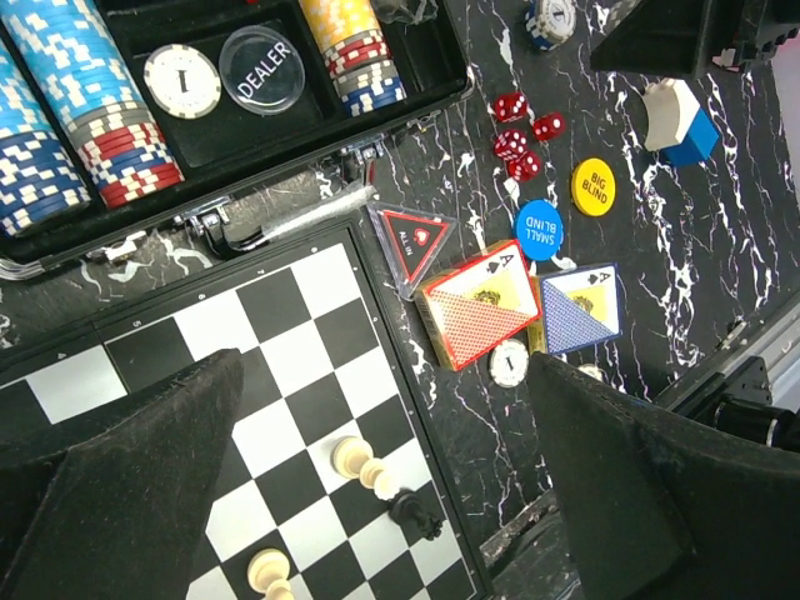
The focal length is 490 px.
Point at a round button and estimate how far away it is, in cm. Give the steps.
Pixel: (593, 181)
Edges: (593, 158), (593, 215)
Span in the image = 215 − 158 = 57 px
Physical span ≈ 5.1 cm
Distance from the camera = focal length × physical span / span in the image = 490 × 5.1 / 57 = 43.8 cm
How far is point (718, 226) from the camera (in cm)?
52.6
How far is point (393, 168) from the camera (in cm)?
34.4
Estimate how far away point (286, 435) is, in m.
0.296
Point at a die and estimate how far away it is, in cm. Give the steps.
Pixel: (513, 105)
Edges: (494, 112), (527, 101)
Span in the image = √((527 − 494)² + (112 − 101)²) = 35 px
Physical span ≈ 2.6 cm
Distance from the camera = focal length × physical span / span in the image = 490 × 2.6 / 35 = 36.4 cm
